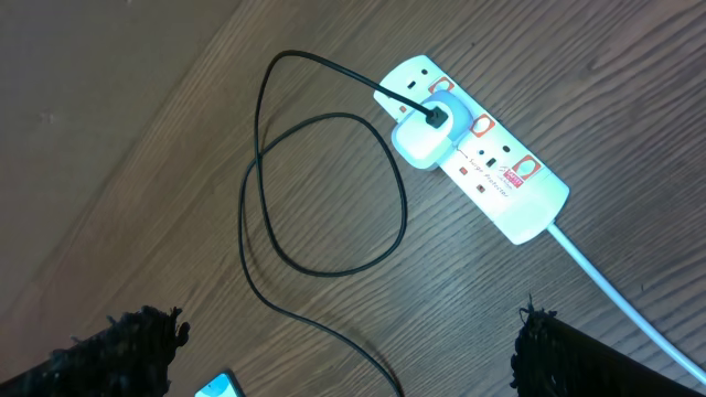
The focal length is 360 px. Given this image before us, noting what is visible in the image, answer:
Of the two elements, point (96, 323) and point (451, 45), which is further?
point (96, 323)

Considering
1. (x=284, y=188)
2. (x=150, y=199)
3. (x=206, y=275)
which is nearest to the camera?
(x=284, y=188)

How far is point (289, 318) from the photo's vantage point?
0.43 metres

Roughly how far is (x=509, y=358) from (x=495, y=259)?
0.302 ft

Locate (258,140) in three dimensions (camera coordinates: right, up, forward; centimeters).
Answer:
(-11.8, 7.3, 46.2)

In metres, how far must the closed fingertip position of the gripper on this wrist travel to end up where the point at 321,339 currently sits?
0.34

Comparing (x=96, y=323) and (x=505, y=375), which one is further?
(x=96, y=323)

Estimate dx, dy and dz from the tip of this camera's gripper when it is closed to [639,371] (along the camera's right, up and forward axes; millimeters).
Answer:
(51, 4, -32)

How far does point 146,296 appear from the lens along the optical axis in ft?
1.78

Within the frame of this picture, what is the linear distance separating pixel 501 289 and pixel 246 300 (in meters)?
0.31

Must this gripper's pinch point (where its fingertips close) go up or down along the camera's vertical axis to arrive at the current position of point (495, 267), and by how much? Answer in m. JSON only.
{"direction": "down", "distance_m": 0.032}

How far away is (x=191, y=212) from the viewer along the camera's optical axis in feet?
1.67

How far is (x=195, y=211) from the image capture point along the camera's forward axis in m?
0.51

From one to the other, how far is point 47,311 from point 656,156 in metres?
0.92

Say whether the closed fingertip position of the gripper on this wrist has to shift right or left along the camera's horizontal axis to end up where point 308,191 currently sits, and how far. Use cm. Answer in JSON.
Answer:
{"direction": "left", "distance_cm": 4.9}

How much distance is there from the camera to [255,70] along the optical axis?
18.55 inches

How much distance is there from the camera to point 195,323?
0.50 m

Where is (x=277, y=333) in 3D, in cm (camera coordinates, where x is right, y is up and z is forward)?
(-8.9, -16.8, 43.8)

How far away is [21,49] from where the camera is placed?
0.39m

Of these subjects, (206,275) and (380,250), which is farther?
(206,275)

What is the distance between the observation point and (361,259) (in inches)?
15.62

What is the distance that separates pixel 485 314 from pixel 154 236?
47.1 cm

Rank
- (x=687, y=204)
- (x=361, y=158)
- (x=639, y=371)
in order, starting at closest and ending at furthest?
(x=639, y=371) → (x=687, y=204) → (x=361, y=158)

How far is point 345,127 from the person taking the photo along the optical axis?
412 mm

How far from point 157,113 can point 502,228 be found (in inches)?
20.27

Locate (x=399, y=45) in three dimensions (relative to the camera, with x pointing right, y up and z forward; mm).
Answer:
(54, 164, 388)

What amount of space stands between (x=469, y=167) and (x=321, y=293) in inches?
8.57
